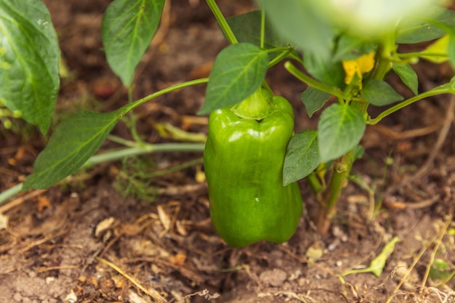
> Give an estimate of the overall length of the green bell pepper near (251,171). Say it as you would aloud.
Eleven centimetres
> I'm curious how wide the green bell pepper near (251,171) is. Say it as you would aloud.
Seven centimetres
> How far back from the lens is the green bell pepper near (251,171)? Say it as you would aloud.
Sixty-one centimetres
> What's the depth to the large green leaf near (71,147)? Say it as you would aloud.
Sixty-two centimetres
